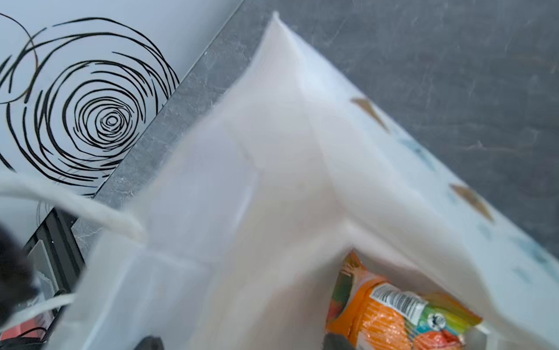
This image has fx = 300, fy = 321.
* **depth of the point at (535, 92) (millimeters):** 305
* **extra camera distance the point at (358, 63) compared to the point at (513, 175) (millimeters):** 96
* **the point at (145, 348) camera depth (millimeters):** 78
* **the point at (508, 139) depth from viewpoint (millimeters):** 298
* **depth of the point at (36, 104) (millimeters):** 414
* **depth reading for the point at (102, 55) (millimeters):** 449
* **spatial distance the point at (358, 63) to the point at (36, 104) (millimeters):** 475
